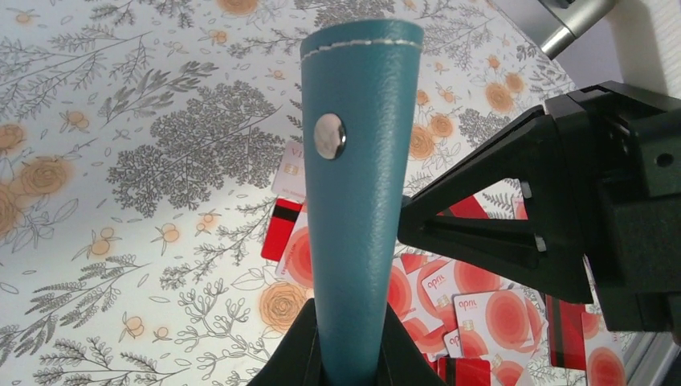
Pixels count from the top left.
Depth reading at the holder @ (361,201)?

2.1 inches.

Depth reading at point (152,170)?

11.0 inches.

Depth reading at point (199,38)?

12.9 inches.

